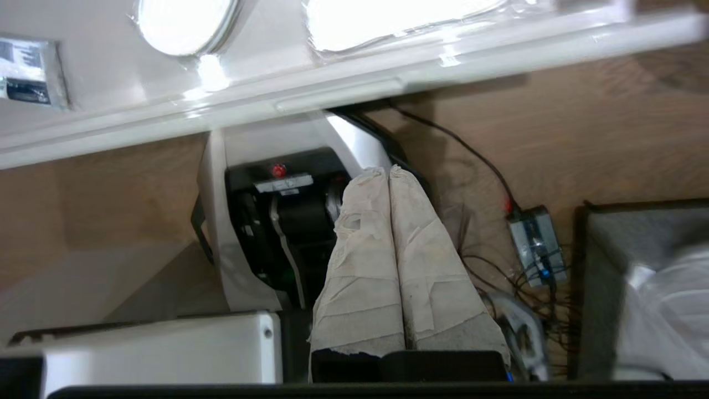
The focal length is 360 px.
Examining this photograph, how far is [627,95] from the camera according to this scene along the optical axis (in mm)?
819

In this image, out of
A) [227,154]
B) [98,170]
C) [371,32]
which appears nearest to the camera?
[371,32]

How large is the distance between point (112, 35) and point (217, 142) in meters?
0.262

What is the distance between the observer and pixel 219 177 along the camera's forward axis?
0.796 metres

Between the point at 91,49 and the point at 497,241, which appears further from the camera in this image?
the point at 497,241

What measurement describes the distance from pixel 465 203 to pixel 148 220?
1.026 m

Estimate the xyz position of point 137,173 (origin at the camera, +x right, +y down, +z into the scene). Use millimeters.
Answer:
(-696, -86, 1136)

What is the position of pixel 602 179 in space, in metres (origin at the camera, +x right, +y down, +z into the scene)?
(0.630, -0.053, 0.912)

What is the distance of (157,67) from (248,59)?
155 mm

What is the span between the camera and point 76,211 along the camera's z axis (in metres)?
1.248

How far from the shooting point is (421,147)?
953mm

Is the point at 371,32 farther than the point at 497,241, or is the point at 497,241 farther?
the point at 497,241

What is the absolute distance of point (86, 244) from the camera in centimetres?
130.7

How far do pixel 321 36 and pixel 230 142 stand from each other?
36.6 cm

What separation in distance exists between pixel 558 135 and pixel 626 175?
8.24 inches

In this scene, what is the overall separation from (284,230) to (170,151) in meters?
0.495

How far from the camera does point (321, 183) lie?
78.3 centimetres

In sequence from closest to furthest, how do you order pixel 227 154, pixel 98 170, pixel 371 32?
1. pixel 371 32
2. pixel 227 154
3. pixel 98 170

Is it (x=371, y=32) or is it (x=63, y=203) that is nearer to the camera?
(x=371, y=32)

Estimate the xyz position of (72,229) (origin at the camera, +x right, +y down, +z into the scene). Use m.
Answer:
(-1.028, 0.103, 1.288)

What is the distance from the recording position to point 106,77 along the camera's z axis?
22.93 inches

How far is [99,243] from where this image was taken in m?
1.292

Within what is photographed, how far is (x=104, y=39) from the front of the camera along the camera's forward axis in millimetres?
556
